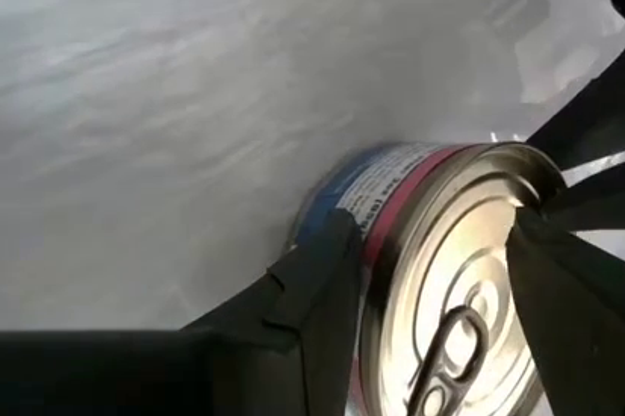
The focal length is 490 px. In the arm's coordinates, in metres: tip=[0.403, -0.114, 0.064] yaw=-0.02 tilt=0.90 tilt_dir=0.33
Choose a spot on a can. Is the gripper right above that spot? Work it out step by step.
Can: pixel (432, 195)
Spot straight below the gripper: (427, 234)
Gap right in the image ≈ 0.003 m
Gap up in the image ≈ 0.008 m
Image right, in the arm's axes = (cos(yaw), sin(yaw)) = (cos(-0.02), sin(-0.02)) = (1.000, -0.020)
Image up, in the arm's axes = (-sin(yaw), cos(yaw)) = (0.020, 1.000)
Move = gap right * image right + gap up * image up = 0.003 * (1.000, -0.020) + 0.008 * (0.020, 1.000) = (0.003, 0.008) m
Goal = tip + move = (0.403, -0.114) + (0.003, 0.008) = (0.406, -0.106) m
Length of the move = sqrt(0.003^2 + 0.008^2) = 0.009 m
Lined up (within 0.02 m)? 0.009 < 0.02, so yes
